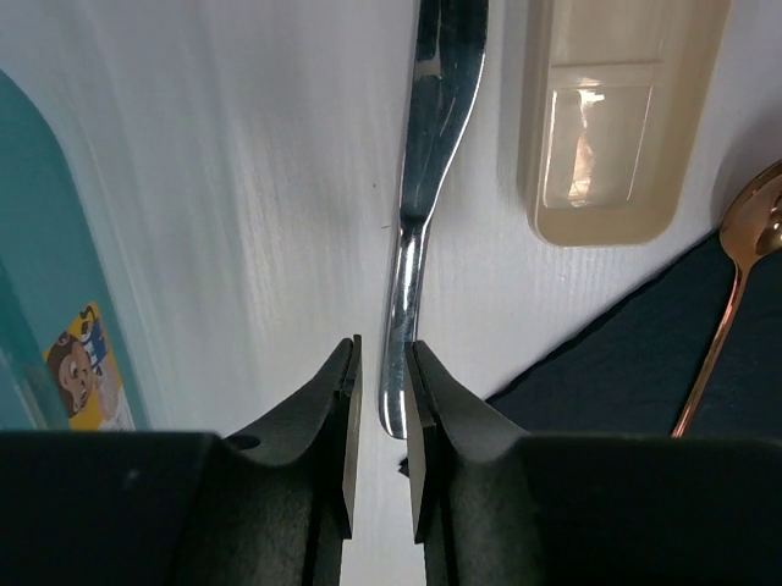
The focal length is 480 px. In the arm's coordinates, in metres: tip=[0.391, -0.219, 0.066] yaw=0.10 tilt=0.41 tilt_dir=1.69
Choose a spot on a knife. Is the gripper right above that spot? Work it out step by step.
Knife: pixel (416, 232)
Going straight down, the gripper lands at: (383, 282)
Gap right in the image: about 0.012 m
Gap up in the image: about 0.023 m
Image right, in the arm's axes = (cos(yaw), sin(yaw)) = (cos(0.10), sin(0.10)) = (0.995, 0.100)
Image up, in the arm's axes = (-sin(yaw), cos(yaw)) = (-0.100, 0.995)
Move = gap right * image right + gap up * image up = 0.012 * (0.995, 0.100) + 0.023 * (-0.100, 0.995) = (0.010, 0.024) m
New position = tip + move = (0.391, -0.219) + (0.010, 0.024) = (0.401, -0.195) m
Length of the move = sqrt(0.010^2 + 0.024^2) = 0.026 m
Lined up (within 0.02 m)? 0.026 >= 0.02, so no
